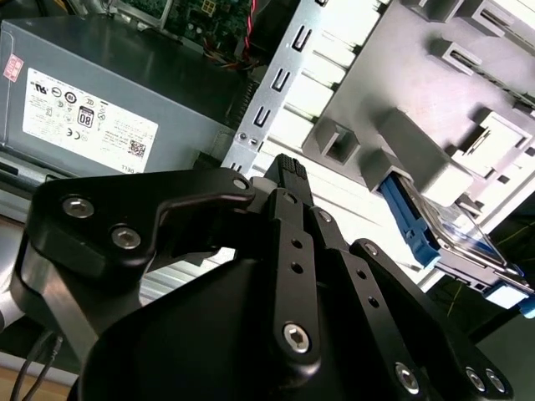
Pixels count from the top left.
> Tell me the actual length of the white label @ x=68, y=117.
0.077 m
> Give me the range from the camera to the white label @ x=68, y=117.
0.201 m
